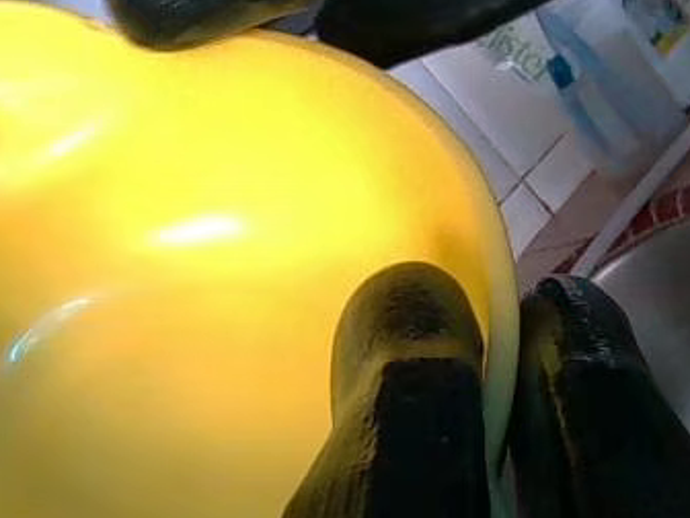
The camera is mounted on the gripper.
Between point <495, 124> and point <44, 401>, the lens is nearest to point <44, 401>.
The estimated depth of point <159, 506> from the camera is 140 millimetres.
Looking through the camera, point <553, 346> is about 78 millimetres away.
